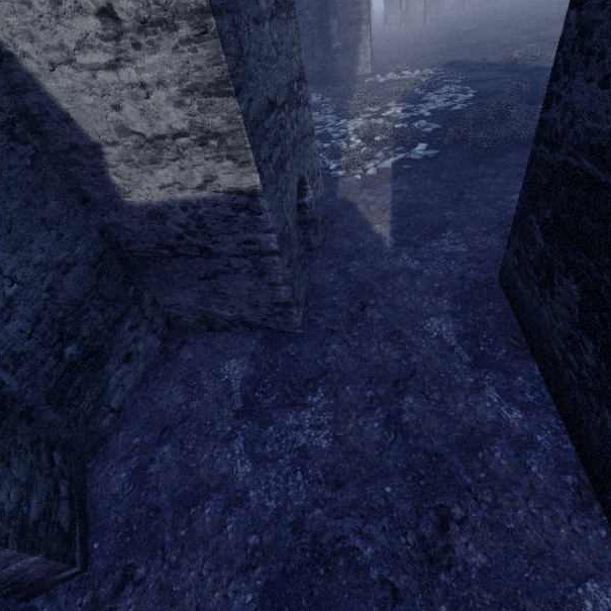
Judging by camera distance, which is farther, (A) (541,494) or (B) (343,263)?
(B) (343,263)

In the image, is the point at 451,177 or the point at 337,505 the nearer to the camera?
the point at 337,505

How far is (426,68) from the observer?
72.5 ft

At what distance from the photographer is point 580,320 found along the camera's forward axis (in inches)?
127

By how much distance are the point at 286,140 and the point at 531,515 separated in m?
5.35

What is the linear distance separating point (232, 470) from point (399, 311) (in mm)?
3485

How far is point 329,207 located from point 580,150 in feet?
20.4

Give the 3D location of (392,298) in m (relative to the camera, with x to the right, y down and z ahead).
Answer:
(1.55, -0.13, 5.75)

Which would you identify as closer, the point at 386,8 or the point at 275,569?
the point at 275,569

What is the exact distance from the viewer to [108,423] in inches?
186

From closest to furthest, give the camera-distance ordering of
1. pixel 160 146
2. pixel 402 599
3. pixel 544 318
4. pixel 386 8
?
pixel 402 599
pixel 160 146
pixel 544 318
pixel 386 8

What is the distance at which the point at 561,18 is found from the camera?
28.3 m

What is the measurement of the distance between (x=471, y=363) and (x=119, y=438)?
5087mm

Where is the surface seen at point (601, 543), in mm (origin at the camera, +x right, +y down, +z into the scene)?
(2661, 2142, 2870)

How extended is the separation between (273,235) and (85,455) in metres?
3.88

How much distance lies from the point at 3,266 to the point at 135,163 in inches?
71.1

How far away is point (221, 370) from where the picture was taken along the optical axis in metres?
5.24

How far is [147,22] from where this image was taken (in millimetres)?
2953

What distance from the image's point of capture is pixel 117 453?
14.7ft

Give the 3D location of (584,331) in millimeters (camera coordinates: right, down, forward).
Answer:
(2771, 261, 3179)

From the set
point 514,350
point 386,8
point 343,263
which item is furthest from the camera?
point 386,8

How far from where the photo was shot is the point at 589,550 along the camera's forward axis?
2.85m

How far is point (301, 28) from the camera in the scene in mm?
22085
